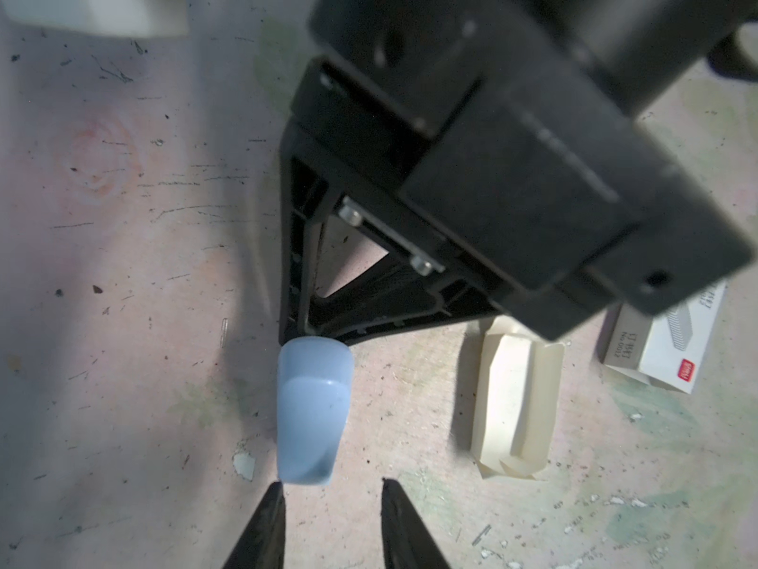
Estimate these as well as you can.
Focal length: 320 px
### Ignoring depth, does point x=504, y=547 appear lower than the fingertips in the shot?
yes

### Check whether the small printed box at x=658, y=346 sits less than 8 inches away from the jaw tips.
yes

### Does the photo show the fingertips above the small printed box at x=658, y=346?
no

